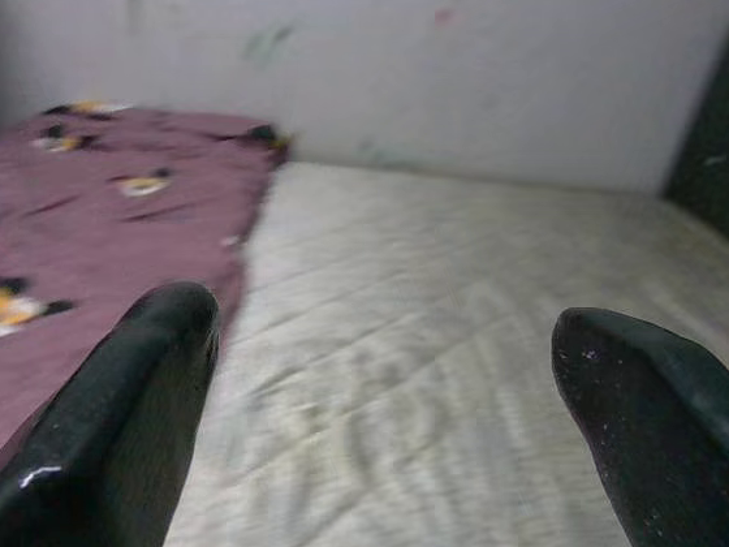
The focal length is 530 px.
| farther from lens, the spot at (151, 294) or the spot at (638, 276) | spot at (638, 276) |
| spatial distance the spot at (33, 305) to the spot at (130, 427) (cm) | 74.0 |
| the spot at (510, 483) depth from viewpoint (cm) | 55.0 |
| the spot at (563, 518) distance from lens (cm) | 52.1 |
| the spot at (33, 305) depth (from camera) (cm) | 68.2 |
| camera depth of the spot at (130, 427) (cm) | 6.2 |
